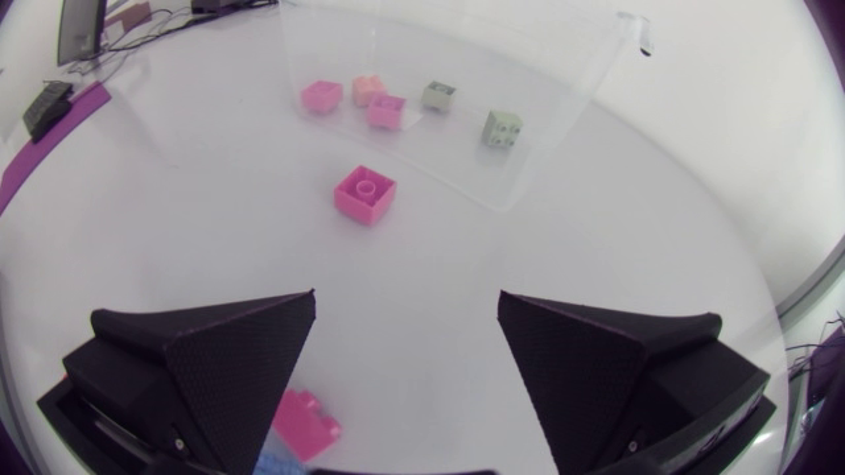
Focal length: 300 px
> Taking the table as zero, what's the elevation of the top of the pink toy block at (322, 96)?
0.050 m.
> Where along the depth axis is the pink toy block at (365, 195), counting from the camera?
0.201 m.
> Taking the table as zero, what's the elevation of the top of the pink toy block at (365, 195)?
0.022 m.
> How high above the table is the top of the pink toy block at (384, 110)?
0.057 m.
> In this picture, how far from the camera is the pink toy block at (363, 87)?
0.214 m.
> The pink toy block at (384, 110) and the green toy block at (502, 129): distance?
0.094 m.
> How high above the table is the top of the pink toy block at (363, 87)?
0.070 m.
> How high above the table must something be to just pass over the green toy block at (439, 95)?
0.085 m.
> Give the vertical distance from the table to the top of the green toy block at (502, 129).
0.085 m.
